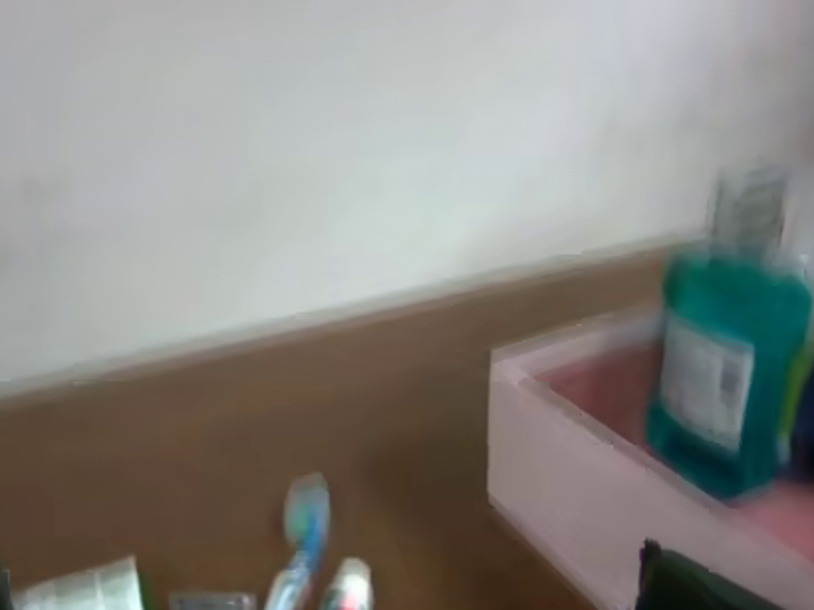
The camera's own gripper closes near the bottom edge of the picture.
How far forward must the end effector still travel before its fingertips come level with the teal mouthwash bottle near column 735, row 301?
A. 22.8 cm
B. 13.9 cm
A
how far sideways is the toothbrush near column 308, row 509 from the tool tip
1.1 cm to the left
left or right of the gripper, the teal mouthwash bottle near column 735, row 301?
A. left
B. right
B
What's the remaining forward stroke to the toothbrush near column 308, row 509?
A. 47.0 cm
B. 193.8 cm
C. 95.5 cm
D. 23.2 cm
D
